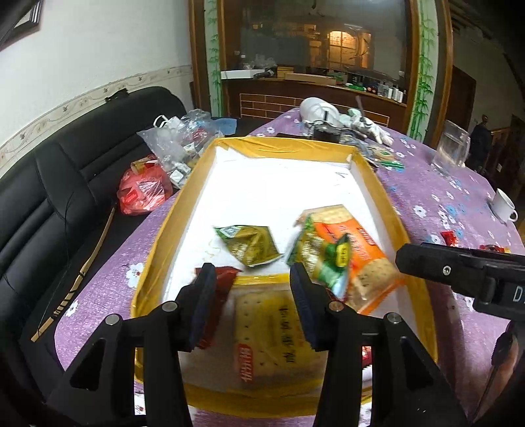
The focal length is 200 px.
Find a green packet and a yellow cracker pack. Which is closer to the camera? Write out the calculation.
Green packet: pixel (251, 245), depth ≈ 16.6 cm
Yellow cracker pack: pixel (269, 335), depth ≈ 12.4 cm
Compare the depths: 12.4 < 16.6
Closer: yellow cracker pack
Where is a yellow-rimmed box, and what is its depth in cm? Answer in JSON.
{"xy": [282, 145], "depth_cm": 30.0}
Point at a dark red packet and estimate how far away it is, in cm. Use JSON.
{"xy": [225, 282], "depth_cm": 15.1}
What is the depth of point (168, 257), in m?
0.175
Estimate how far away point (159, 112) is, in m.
1.026
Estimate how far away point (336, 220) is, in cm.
19.6
